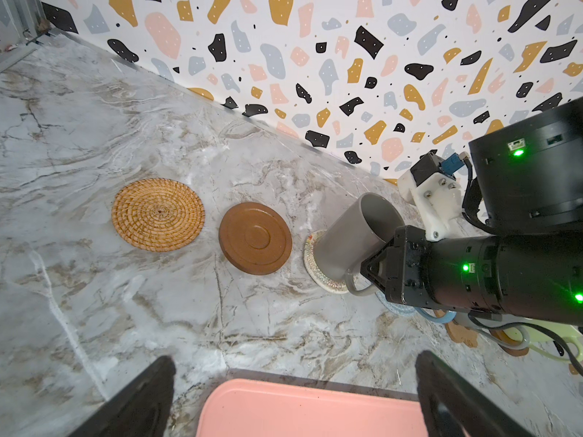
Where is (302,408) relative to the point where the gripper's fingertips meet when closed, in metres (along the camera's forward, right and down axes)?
(0.180, 0.012, 0.148)

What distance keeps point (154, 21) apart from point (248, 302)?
0.462 metres

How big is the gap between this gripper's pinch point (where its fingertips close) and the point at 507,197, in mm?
159

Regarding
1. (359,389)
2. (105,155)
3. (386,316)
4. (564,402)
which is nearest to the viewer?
(359,389)

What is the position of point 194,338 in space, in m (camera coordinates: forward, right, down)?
(0.268, -0.108, 0.125)

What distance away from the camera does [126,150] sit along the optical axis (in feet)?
1.173

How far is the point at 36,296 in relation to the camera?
0.234 metres

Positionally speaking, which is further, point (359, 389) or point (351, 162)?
point (351, 162)

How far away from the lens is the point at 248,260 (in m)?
0.335

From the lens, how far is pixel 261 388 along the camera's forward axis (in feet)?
0.857

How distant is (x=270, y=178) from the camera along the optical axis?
44.9 centimetres

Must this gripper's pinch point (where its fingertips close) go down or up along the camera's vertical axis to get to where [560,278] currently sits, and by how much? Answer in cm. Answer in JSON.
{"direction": "up", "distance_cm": 2.3}

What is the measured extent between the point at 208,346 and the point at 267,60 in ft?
1.481

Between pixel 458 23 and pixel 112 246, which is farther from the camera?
pixel 458 23

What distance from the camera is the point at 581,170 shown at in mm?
128

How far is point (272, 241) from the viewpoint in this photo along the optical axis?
0.369 metres

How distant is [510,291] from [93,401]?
0.344 m

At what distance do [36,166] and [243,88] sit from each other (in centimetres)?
34.6

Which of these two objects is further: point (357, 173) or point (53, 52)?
point (357, 173)

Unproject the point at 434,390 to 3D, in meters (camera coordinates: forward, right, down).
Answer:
(0.077, 0.047, 0.053)

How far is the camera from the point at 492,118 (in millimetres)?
515

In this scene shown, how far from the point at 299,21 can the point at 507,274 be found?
44.5 cm

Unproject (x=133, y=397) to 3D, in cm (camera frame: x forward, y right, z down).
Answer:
(7.1, -4.7, 5.0)

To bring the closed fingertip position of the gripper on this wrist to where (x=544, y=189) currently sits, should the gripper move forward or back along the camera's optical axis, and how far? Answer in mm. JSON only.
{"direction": "forward", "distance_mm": 44}

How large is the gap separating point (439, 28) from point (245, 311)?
513 millimetres

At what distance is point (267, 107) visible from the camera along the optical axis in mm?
531

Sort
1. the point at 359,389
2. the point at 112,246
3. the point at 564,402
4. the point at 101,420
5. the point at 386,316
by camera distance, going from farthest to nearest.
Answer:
the point at 564,402
the point at 386,316
the point at 359,389
the point at 112,246
the point at 101,420
